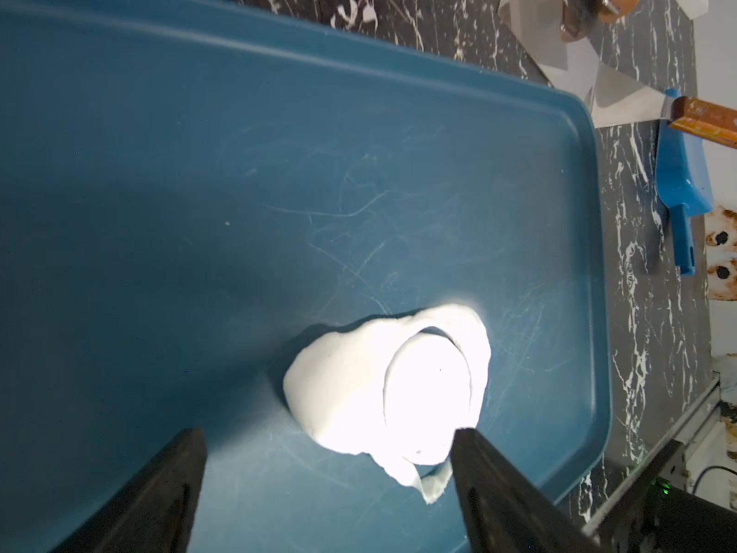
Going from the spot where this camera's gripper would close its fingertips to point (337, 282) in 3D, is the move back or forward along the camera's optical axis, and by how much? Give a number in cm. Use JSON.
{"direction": "forward", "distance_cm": 4.4}

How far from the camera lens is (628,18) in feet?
1.115

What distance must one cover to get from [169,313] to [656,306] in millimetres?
478

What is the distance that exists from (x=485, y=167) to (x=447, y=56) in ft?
0.215

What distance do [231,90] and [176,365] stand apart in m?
0.098

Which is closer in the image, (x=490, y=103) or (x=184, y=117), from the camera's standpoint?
(x=184, y=117)

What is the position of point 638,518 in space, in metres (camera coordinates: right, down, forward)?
(0.253, 0.216, 0.334)

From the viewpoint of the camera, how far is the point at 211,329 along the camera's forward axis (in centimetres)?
10.9

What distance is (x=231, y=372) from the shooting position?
0.371 feet

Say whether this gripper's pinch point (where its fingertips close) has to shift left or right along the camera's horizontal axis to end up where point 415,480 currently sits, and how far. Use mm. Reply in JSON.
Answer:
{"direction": "right", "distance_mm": 35}

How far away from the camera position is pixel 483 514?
89 millimetres

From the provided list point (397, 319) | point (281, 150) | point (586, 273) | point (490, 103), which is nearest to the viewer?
point (281, 150)

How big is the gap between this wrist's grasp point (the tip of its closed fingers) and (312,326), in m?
0.048

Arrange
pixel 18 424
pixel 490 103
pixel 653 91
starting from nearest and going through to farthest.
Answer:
1. pixel 18 424
2. pixel 490 103
3. pixel 653 91

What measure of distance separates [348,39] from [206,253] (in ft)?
0.352

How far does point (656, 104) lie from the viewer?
0.296 m

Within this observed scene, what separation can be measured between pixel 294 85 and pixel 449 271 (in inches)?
4.64

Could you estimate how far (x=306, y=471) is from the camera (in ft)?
0.433

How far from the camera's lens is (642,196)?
0.362 m

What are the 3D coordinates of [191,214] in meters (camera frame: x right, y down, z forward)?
(-0.064, -0.021, 0.104)

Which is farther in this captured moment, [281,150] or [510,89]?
[510,89]

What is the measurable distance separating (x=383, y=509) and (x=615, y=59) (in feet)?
1.353

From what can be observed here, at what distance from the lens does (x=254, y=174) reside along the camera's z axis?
0.117 meters

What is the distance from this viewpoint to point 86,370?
8.8 cm

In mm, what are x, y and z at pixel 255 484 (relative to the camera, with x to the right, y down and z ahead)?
(-45, 77, 119)

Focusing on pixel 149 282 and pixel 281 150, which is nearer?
pixel 149 282

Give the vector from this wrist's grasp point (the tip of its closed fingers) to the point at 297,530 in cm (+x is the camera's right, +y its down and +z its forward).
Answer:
(-1.9, 5.2, 3.5)
